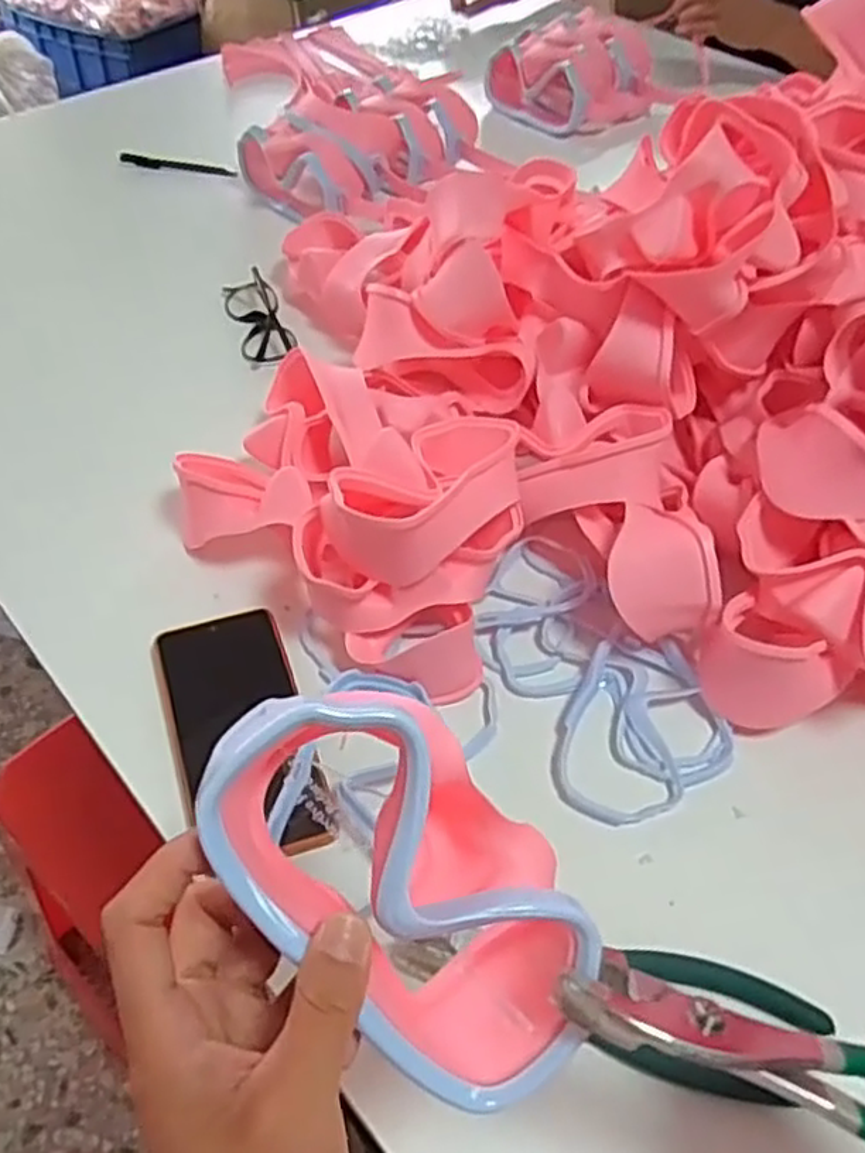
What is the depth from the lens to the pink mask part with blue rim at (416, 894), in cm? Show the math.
Edges: (237, 721), (571, 1054)
True span across the view ≈ 15.6 cm
Apparent span = sqrt((571 - 237)^2 + (1054 - 721)^2) = 472 px
Focal length ≈ 870 px
Distance = focal length * true span / apparent span = 870 * 15.6 / 472 = 28.8 cm
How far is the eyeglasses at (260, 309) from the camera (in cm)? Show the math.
Edges: (240, 282), (275, 363)
True span across the view ≈ 8.0 cm
Apparent span = sqrt((275 - 240)^2 + (363 - 282)^2) = 88 px
Distance = focal length * true span / apparent span = 870 * 8.0 / 88 = 79.1 cm
